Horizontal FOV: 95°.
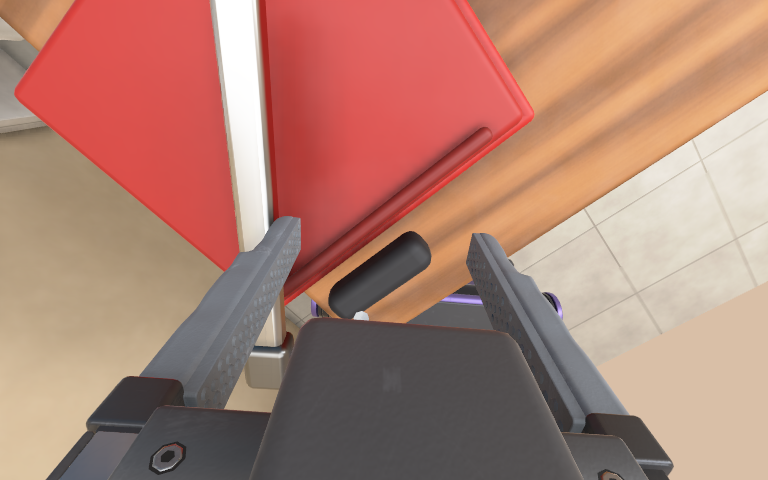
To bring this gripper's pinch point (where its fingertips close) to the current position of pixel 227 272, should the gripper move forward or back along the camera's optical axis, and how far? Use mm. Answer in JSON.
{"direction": "back", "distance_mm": 53}

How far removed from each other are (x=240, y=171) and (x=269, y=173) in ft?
0.039

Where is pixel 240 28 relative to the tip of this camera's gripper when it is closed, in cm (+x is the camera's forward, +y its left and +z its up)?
(-4.2, 5.3, 7.7)

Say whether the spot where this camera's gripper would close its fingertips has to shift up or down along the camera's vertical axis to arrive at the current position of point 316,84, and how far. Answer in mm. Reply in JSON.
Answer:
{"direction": "up", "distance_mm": 80}

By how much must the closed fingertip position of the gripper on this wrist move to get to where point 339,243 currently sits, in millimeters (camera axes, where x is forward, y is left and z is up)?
(43, 28, -2)

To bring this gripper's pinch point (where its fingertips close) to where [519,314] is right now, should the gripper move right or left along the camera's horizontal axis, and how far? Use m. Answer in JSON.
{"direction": "right", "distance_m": 0.042}

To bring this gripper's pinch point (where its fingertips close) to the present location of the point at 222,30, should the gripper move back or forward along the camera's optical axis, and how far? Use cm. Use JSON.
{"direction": "back", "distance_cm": 4.1}

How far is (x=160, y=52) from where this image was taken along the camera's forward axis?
0.566 feet

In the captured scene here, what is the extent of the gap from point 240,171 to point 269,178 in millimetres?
12

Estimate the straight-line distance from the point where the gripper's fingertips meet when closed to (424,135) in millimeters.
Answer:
65

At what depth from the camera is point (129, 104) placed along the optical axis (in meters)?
0.183

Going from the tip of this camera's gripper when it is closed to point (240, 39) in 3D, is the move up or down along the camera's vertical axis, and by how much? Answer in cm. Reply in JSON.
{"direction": "up", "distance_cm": 7.4}

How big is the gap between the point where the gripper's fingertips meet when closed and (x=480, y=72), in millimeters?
98

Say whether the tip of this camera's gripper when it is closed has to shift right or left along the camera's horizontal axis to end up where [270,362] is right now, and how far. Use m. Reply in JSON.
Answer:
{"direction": "left", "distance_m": 0.063}

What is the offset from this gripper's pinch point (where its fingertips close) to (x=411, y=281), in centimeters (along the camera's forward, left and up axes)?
(19.8, -2.8, -4.3)

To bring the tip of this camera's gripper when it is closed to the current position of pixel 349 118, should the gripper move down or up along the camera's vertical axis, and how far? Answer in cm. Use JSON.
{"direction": "up", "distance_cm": 6.5}

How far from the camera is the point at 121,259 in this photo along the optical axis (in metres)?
0.942

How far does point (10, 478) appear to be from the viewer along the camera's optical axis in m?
0.562

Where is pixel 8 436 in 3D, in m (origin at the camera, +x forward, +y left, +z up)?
(0.588, 0.628, -0.329)

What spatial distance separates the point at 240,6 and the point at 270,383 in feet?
0.592
